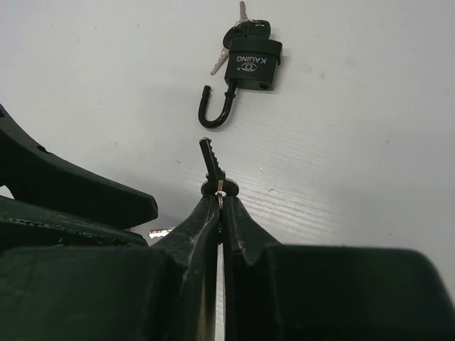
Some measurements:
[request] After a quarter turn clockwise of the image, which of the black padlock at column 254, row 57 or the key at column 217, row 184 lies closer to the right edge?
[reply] The black padlock.
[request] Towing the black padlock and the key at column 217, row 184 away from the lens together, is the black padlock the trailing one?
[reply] No.
